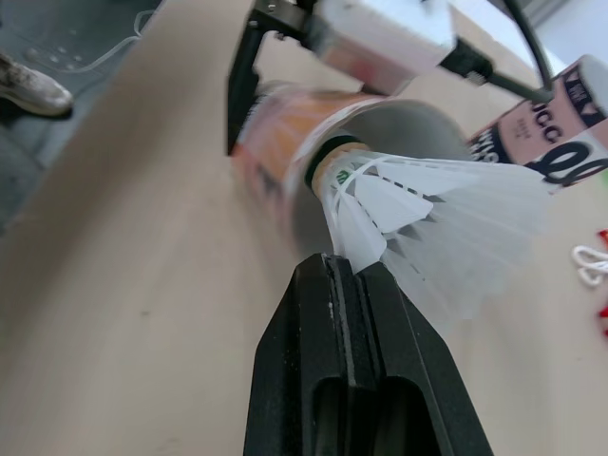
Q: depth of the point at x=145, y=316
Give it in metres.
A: Its depth is about 0.181 metres.
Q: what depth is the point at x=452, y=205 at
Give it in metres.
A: About 0.120 metres from the camera.
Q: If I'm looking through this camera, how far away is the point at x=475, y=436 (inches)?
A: I'd estimate 2.1 inches.
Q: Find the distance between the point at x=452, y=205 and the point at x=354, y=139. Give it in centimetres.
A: Around 4.6 centimetres.
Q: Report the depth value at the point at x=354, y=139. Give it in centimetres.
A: Close to 14.3 centimetres.
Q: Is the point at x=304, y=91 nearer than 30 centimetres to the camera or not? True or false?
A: True.
